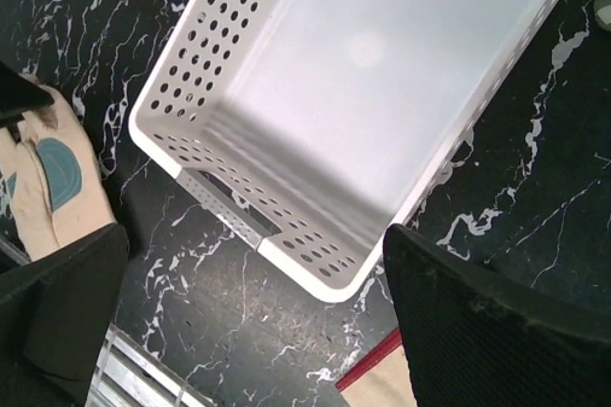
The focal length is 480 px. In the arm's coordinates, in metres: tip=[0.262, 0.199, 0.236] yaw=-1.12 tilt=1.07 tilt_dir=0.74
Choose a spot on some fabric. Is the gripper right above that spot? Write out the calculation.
Fabric: pixel (376, 388)
Going straight down, the gripper lands at: (397, 234)
Gap right in the image ≈ -0.018 m
Gap up in the image ≈ -0.109 m
Image right, in the arm's axes = (cos(yaw), sin(yaw)) = (cos(-1.12), sin(-1.12)) = (0.436, -0.900)
Image up, in the arm's axes = (-sin(yaw), cos(yaw)) = (0.900, 0.436)
Move = gap right × image right + gap up × image up = -0.018 × (0.436, -0.900) + (-0.109) × (0.900, 0.436) = (-0.106, -0.031) m
New position = tip + move = (0.262, 0.199) + (-0.106, -0.031) = (0.156, 0.168) m
Length of the move = √((-0.106)² + (-0.031)²) = 0.110 m
Lined up (within 0.02 m)? 0.110 ≥ 0.02, so no
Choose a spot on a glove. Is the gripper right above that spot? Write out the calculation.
Glove: pixel (59, 204)
Going straight down, the gripper lands at: (397, 234)
Gap right in the image ≈ -0.333 m
Gap up in the image ≈ 0.028 m
Image right, in the arm's axes = (cos(yaw), sin(yaw)) = (cos(-1.12), sin(-1.12)) = (0.436, -0.900)
Image up, in the arm's axes = (-sin(yaw), cos(yaw)) = (0.900, 0.436)
Move = gap right × image right + gap up × image up = -0.333 × (0.436, -0.900) + 0.028 × (0.900, 0.436) = (-0.120, 0.312) m
New position = tip + move = (0.262, 0.199) + (-0.120, 0.312) = (0.142, 0.511) m
Length of the move = √((-0.120)² + 0.312²) = 0.334 m
Lined up (within 0.02 m)? 0.334 ≥ 0.02, so no
